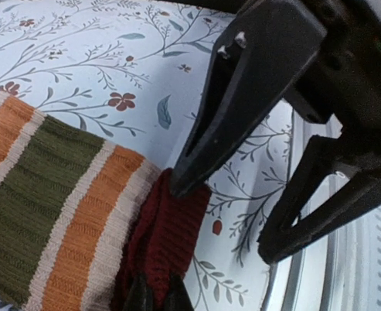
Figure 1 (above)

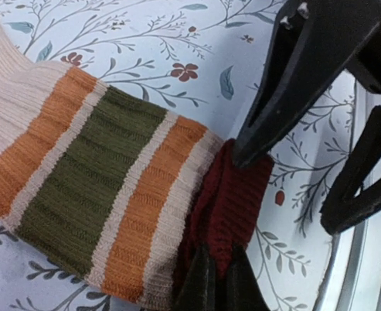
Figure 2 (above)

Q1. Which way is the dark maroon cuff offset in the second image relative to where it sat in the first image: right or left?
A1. right

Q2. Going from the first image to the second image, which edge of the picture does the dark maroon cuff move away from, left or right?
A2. left

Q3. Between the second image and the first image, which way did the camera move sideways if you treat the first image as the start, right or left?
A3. left

